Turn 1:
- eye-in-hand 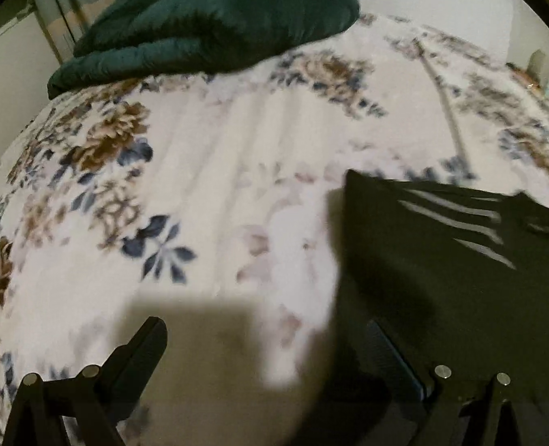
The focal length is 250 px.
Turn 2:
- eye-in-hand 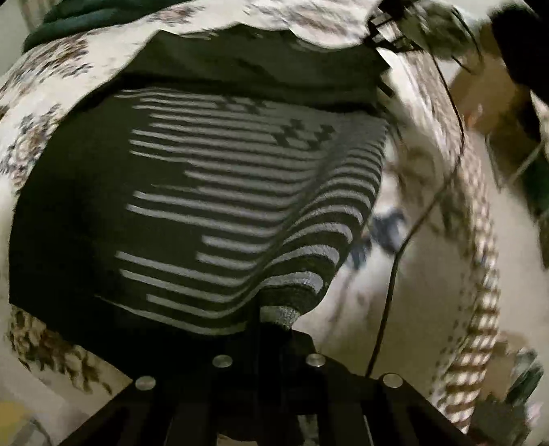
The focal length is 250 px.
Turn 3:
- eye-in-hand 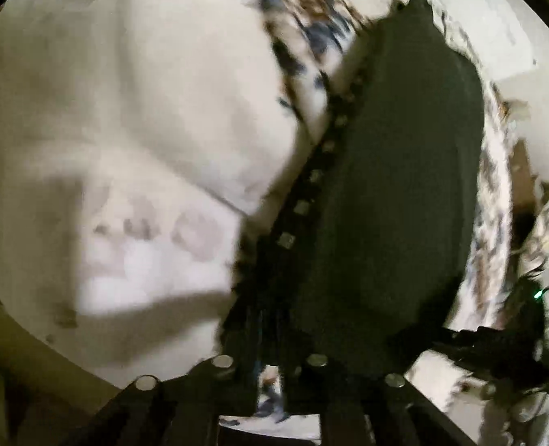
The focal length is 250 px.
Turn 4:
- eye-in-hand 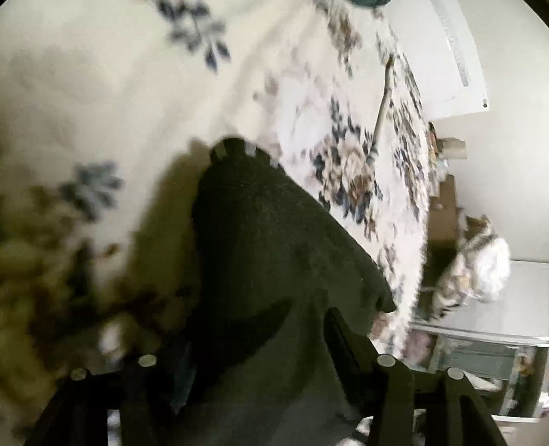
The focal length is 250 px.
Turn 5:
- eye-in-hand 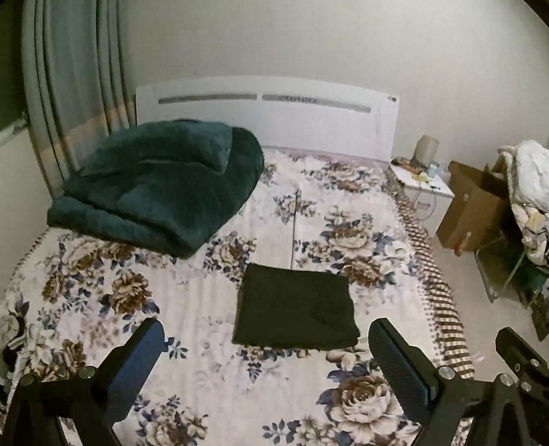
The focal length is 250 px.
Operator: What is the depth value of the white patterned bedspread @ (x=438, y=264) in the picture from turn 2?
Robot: 0.251 m.
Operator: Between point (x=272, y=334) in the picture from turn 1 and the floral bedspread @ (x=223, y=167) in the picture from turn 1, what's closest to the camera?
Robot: That's point (x=272, y=334) in the picture from turn 1.
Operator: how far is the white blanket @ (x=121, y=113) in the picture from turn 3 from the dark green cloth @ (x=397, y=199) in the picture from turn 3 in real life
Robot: They're about 0.168 m apart.
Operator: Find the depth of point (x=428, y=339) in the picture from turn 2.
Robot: The camera is 0.210 m from point (x=428, y=339) in the picture from turn 2.
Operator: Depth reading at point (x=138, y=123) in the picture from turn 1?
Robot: Approximately 0.307 m.
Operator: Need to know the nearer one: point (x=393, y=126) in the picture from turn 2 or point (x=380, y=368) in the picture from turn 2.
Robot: Going with point (x=380, y=368) in the picture from turn 2.
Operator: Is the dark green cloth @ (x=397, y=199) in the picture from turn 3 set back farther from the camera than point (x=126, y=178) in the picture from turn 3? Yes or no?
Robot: Yes
